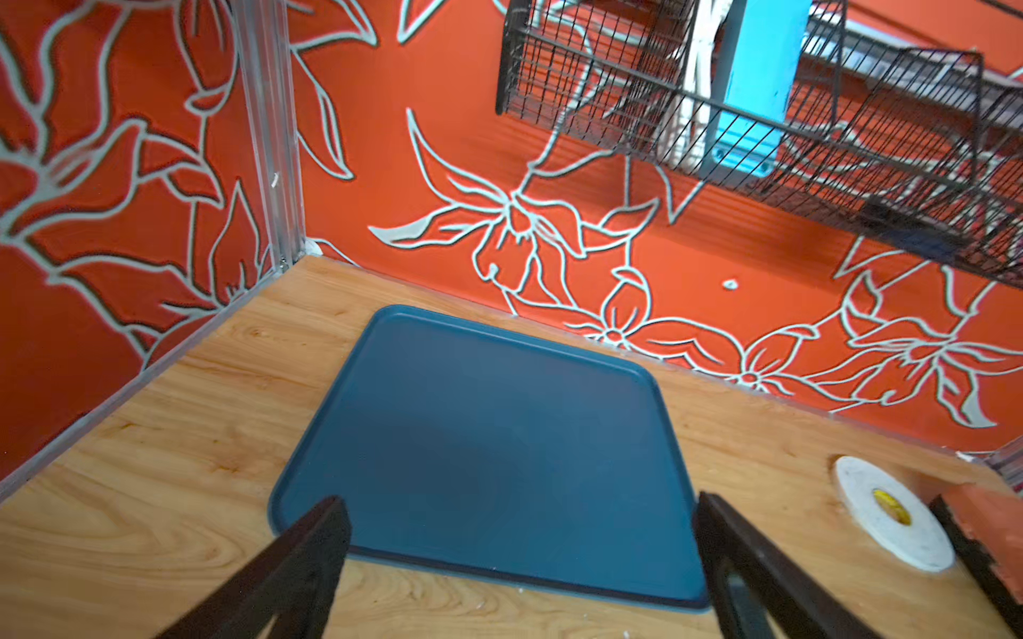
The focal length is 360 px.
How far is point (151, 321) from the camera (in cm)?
36.7
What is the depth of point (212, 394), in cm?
33.0
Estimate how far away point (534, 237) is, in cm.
49.6
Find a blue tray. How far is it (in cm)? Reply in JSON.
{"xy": [492, 444], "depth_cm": 36.6}
